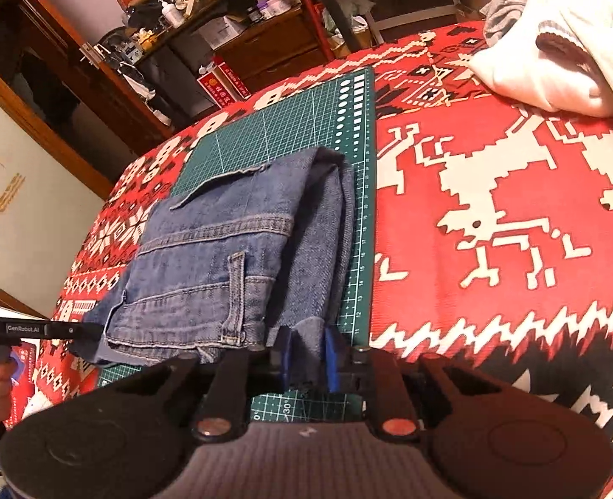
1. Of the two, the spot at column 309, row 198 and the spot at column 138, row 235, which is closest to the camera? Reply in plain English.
The spot at column 309, row 198 is nearer.
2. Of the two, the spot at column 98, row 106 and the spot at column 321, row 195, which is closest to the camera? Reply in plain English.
The spot at column 321, row 195 is nearer.
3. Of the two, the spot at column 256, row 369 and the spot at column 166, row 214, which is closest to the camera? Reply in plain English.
The spot at column 256, row 369 is nearer.
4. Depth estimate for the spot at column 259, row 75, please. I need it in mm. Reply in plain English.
Roughly 1363mm from the viewpoint.
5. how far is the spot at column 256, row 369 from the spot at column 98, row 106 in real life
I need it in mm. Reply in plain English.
Around 2699mm, point to point.
